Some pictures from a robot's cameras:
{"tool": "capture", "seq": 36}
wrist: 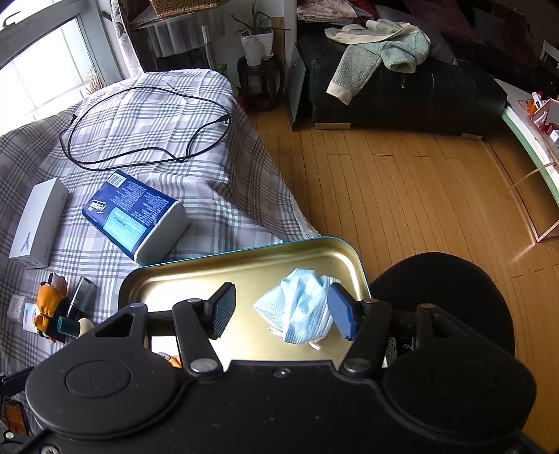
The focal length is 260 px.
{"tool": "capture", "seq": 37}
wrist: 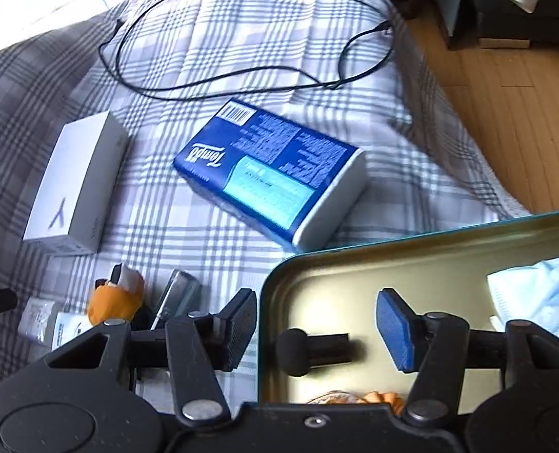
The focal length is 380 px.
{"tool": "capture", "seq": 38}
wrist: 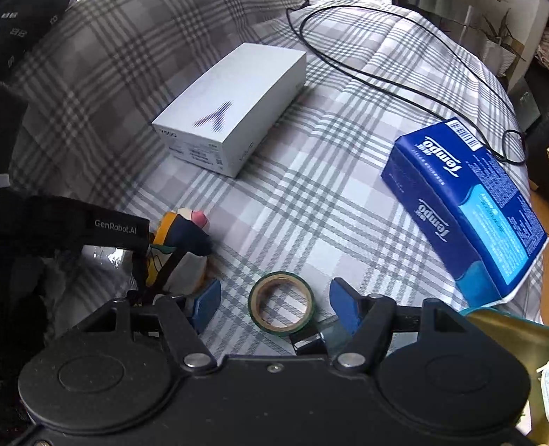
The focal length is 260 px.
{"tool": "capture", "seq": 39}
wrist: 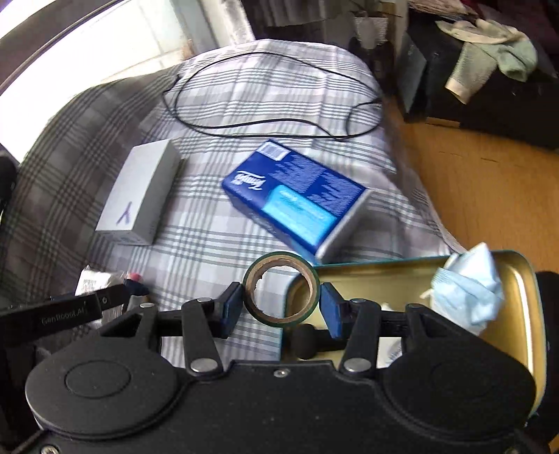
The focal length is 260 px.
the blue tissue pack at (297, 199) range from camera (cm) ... 28.3
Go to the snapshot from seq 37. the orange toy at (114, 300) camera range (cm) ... 31.3
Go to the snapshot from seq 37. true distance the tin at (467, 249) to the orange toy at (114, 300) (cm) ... 30.4
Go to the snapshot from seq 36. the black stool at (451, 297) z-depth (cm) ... 38.5
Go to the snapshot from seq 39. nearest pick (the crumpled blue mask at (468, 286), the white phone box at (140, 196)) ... crumpled blue mask
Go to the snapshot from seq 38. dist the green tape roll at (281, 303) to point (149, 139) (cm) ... 22.4
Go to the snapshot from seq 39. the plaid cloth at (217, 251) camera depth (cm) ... 34.2
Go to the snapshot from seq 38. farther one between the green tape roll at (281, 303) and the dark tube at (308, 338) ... green tape roll
